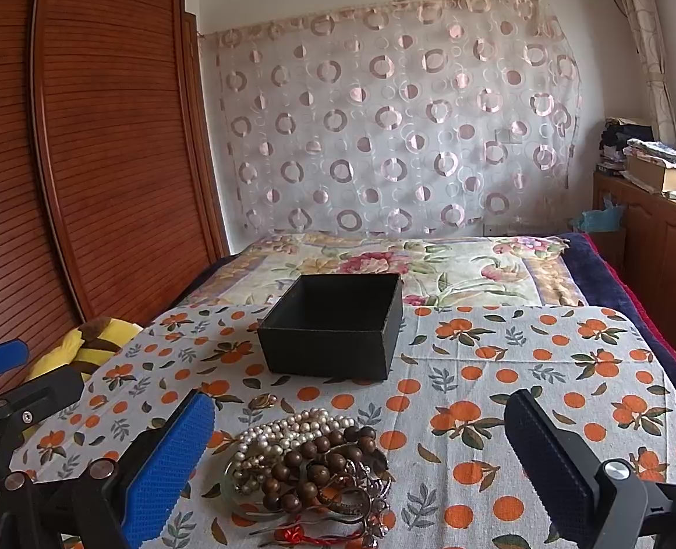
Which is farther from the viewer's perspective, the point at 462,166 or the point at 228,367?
the point at 462,166

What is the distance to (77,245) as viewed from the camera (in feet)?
2.669

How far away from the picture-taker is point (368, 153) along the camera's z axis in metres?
2.098

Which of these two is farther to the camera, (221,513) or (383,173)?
(383,173)

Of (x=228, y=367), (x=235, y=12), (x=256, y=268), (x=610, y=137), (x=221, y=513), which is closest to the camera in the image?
(x=221, y=513)

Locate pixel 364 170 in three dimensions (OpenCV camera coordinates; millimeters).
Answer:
(156, -639, 2146)

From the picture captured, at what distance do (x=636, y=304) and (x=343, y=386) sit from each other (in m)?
0.991

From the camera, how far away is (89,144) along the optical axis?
32.70 inches

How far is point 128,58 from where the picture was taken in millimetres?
915

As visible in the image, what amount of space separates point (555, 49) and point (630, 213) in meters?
1.066

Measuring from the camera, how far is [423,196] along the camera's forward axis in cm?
212.9

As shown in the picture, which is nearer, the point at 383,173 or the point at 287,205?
the point at 383,173

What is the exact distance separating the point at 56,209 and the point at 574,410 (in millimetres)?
1108

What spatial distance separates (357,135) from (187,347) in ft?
6.263

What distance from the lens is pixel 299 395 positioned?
0.329 metres

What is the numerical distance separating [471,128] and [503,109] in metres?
0.233

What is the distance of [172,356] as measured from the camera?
0.421 metres

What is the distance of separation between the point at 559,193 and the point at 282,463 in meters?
2.227

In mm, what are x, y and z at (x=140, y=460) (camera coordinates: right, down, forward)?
(-49, 44, 69)

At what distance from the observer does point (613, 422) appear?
21.6cm

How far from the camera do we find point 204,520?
0.204m

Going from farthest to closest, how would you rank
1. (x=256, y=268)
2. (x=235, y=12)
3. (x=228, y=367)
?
(x=235, y=12) → (x=256, y=268) → (x=228, y=367)

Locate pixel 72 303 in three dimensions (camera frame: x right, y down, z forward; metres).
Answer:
(-0.757, 0.068, 0.814)
